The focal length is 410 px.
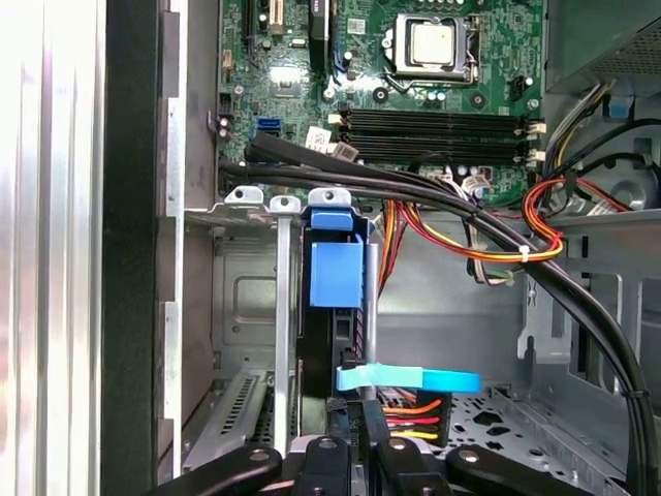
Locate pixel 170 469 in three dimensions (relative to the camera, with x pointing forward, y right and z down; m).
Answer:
(0.155, -0.061, 0.083)

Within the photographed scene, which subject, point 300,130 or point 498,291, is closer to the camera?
point 300,130

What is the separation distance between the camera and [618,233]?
0.762ft

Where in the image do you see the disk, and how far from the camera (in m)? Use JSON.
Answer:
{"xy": [334, 329], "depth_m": 0.169}

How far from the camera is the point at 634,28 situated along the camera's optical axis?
0.234 metres

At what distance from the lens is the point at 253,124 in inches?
11.81

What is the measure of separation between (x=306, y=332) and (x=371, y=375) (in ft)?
0.104

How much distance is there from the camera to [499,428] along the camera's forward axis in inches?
10.47

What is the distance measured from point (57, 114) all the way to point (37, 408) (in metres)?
0.228

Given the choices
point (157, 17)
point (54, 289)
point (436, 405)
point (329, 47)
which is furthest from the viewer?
point (54, 289)

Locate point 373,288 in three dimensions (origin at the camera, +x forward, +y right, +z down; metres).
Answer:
(0.175, 0.018, 0.015)

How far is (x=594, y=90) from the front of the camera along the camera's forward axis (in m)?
0.302

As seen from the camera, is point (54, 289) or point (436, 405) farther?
point (54, 289)

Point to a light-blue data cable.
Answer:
(408, 380)

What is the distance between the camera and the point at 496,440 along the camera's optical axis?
248 mm

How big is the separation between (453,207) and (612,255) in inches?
3.73

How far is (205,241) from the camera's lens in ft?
0.944

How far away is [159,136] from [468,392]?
0.157 meters

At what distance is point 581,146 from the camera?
318 mm
